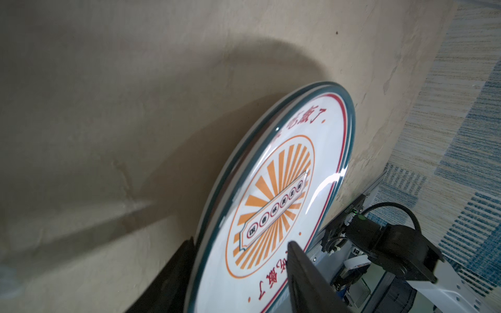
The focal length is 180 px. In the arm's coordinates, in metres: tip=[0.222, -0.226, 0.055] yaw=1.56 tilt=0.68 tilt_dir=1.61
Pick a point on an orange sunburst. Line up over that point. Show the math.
Orange sunburst: at (270, 189)
Spot straight below the gripper: (228, 233)
Error right in the image ≈ 0.044 m
Error up in the image ≈ 0.006 m
Image right, in the arm's axes = (cos(yaw), sin(yaw)) = (cos(1.56), sin(1.56)) = (0.011, 1.000)
Image up, in the arm's axes = (-sin(yaw), cos(yaw)) = (-1.000, 0.011)
Move = error right × image right + error up × image up = 0.044 × (0.011, 1.000) + 0.006 × (-1.000, 0.011) = (-0.006, 0.044) m
New position = tip + move = (0.222, -0.226) + (-0.006, 0.044) = (0.216, -0.182) m
Distance to move = √((-0.006)² + 0.044²) = 0.044 m
Lined up before the move (within 0.02 m)? 0.044 ≥ 0.02, so no
